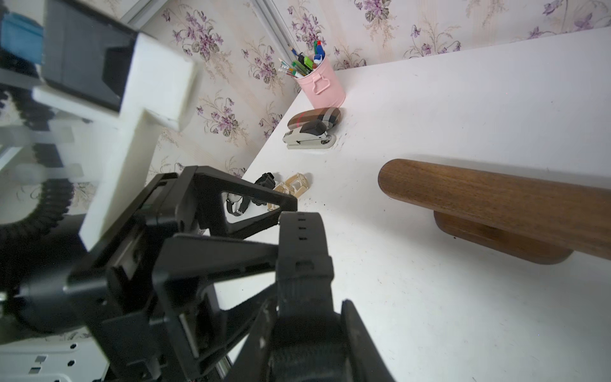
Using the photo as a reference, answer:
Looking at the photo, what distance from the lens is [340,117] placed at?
0.533 metres

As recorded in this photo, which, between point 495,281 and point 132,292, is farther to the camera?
point 495,281

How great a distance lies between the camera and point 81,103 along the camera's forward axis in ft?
0.266

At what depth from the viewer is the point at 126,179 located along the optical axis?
104 mm

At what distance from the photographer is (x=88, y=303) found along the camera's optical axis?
81 millimetres

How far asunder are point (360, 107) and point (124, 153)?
50.9 centimetres

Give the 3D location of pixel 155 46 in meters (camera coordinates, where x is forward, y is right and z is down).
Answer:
(0.082, -0.058, -0.051)

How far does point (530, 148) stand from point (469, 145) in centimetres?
6.7

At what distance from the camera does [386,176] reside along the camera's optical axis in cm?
28.9

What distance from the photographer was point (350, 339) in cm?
7.3

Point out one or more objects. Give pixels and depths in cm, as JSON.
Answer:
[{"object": "watch", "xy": [302, 244], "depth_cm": 10.2}]

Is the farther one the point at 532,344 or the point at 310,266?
the point at 532,344

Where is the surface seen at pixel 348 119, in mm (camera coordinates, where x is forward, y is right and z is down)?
(523, 102, -159)

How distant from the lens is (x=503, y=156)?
30.2 cm

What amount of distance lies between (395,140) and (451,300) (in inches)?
10.57

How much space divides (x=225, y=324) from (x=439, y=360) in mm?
249

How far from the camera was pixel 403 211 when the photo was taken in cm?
33.9
